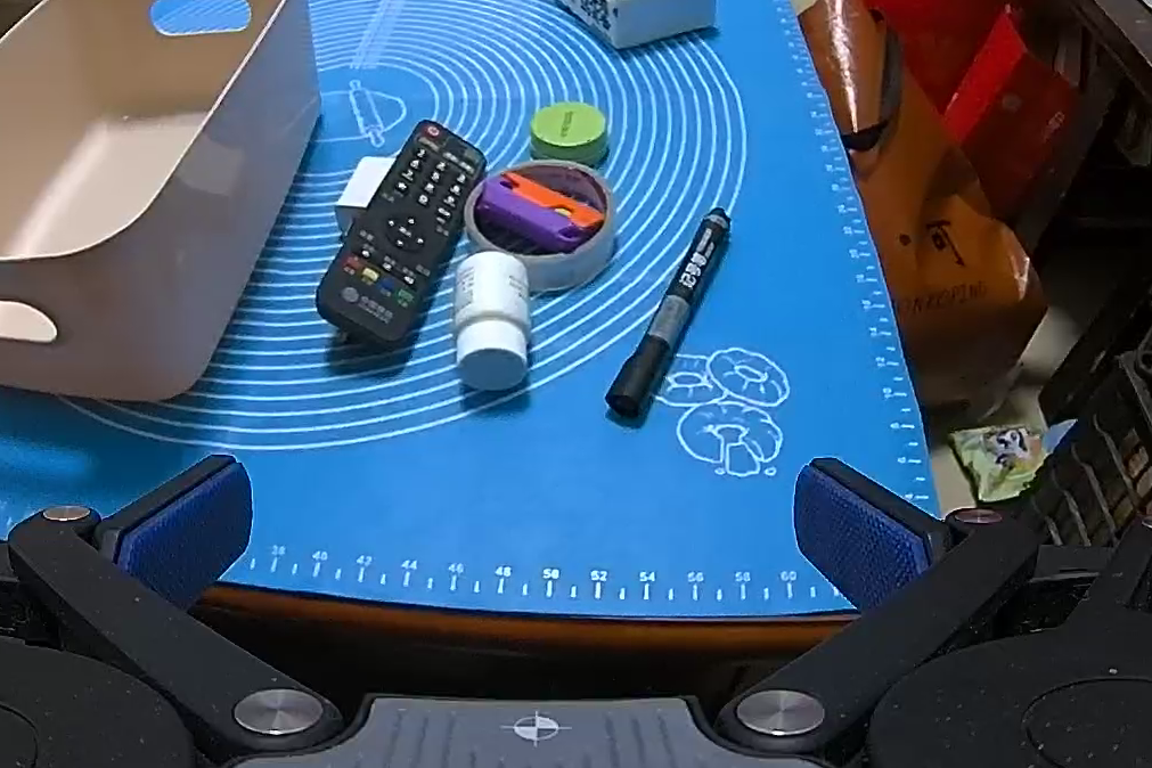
- What gripper opening do I need for the white bottle seen at (492, 284)?
a) 0.4 in
b) 2.6 in
c) 1.4 in
d) 0.7 in
- c) 1.4 in
- what is distance between the tape roll seen at (562, 268) and the black marker seen at (644, 366)
a) 2.9 in
b) 27.1 in
c) 12.9 in
d) 6.2 in
- a) 2.9 in
- Which is closest to the camera between the beige bin seen at (74, 222) and the white bottle seen at (492, 284)?
a) the white bottle
b) the beige bin
- a) the white bottle
- depth from camera for the tape roll seen at (562, 268)
a) 6.5 in
b) 17.3 in
c) 10.6 in
d) 28.1 in
- b) 17.3 in
- How long does the white bottle seen at (492, 284) measure from end to end?
a) 2.6 in
b) 1.7 in
- a) 2.6 in
